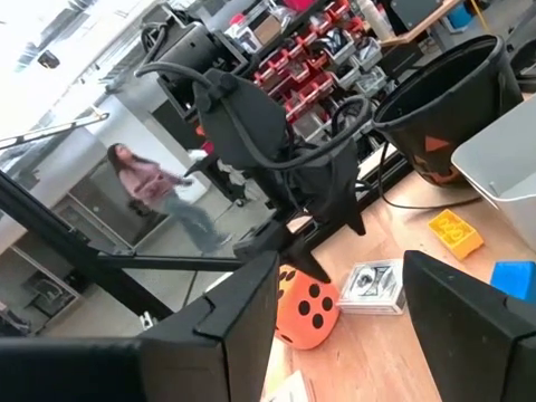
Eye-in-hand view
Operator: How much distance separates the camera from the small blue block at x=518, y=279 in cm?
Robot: Its depth is about 28.6 cm.
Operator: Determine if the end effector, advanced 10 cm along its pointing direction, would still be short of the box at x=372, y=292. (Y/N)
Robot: Y
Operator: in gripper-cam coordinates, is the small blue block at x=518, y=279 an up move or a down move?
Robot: Shift down.
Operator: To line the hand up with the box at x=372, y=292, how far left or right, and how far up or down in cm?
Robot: The offset is 6.7 cm to the right and 18.8 cm down.
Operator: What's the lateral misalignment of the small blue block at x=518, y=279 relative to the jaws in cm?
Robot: It comes to 16.0 cm to the right.
